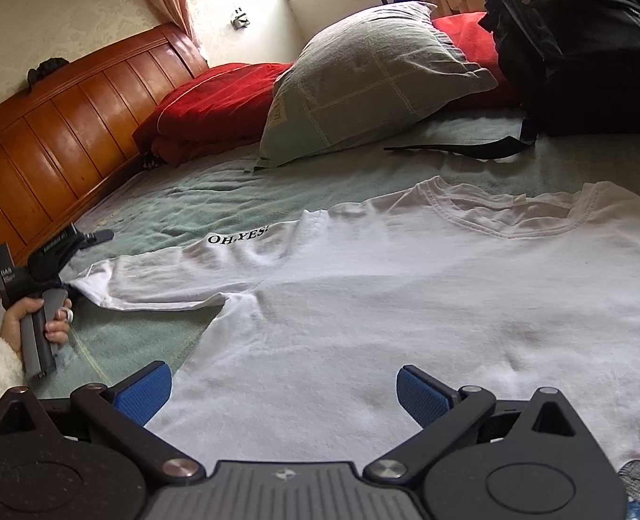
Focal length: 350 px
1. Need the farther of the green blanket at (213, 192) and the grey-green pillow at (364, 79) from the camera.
the green blanket
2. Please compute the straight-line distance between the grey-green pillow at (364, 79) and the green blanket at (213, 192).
33.8 cm
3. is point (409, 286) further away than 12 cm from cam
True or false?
true
